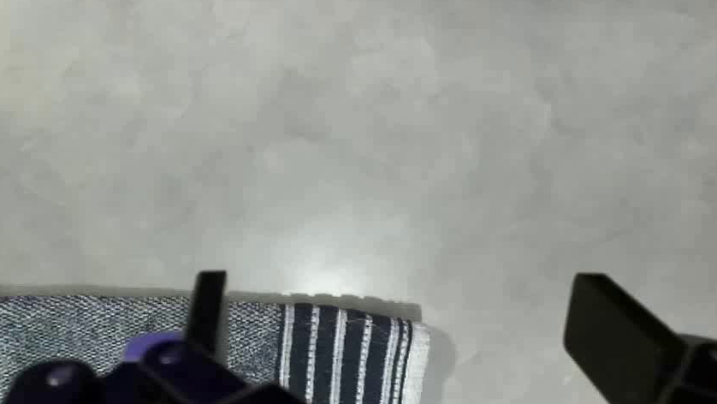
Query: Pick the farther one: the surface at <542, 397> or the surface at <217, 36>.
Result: the surface at <542, 397>
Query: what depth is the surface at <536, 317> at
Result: ~505 millimeters
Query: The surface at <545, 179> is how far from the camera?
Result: ~479 millimeters
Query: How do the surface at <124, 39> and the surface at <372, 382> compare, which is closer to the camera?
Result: the surface at <124, 39>
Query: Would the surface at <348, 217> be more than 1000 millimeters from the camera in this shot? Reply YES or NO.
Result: NO
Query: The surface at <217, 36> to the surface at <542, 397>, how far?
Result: ~377 millimeters
